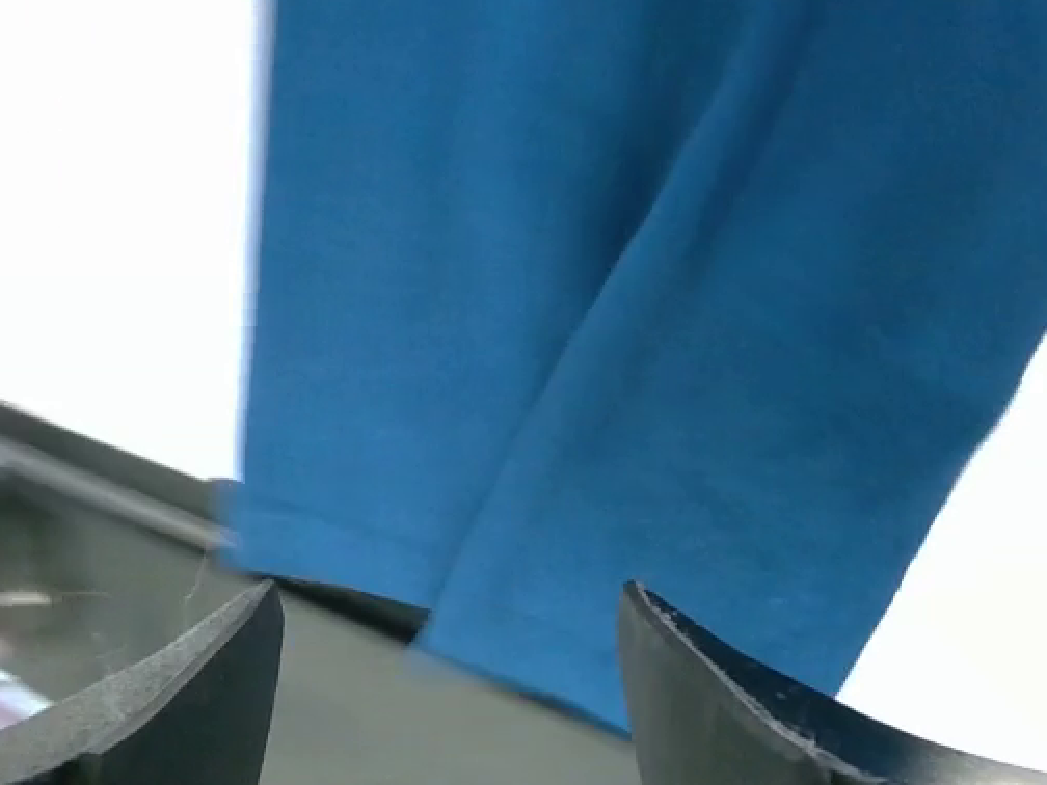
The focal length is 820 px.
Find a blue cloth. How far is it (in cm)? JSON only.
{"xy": [665, 289], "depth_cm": 18.5}
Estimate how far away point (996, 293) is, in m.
0.16
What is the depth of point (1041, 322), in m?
0.16
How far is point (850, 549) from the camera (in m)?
0.19
